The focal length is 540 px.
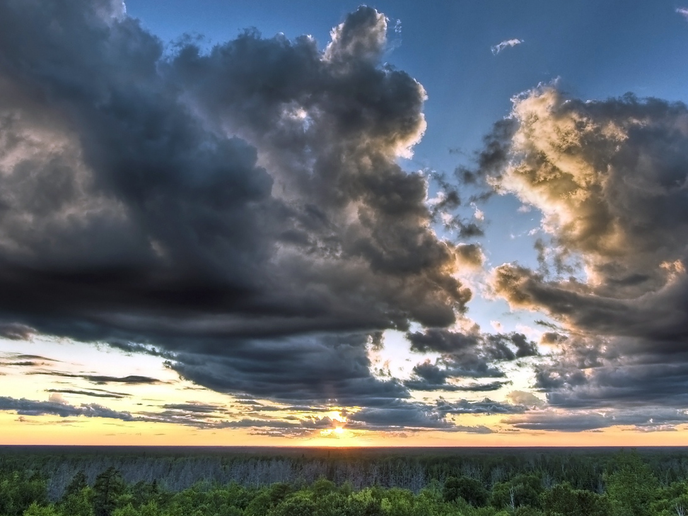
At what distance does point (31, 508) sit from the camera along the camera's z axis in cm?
6148

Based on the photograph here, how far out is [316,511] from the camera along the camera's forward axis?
79.0 meters

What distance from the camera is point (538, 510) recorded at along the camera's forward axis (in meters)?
82.5

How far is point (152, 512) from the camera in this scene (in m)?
73.8

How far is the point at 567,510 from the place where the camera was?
8086cm

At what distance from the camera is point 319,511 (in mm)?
78967

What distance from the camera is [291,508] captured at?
261ft

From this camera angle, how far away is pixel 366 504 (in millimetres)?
81120
